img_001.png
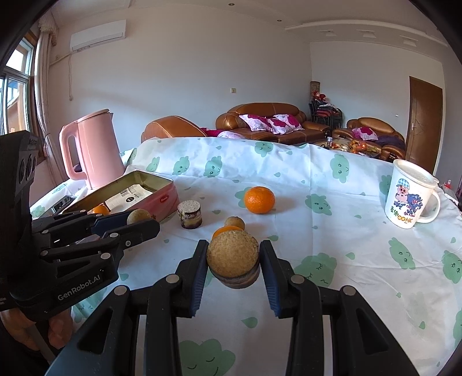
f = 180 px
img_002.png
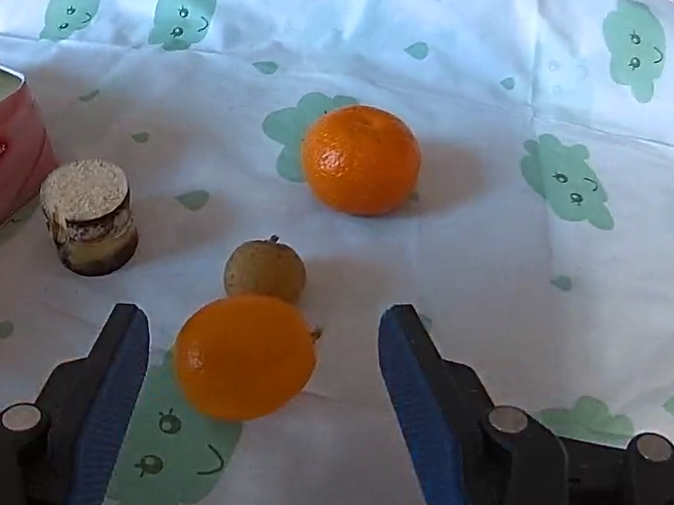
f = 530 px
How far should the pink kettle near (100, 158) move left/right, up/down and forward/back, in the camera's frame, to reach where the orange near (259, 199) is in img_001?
right 40.4 centimetres, then down 11.2 centimetres, then back 12.5 centimetres
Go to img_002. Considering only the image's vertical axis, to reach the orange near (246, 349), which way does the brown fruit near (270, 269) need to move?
down
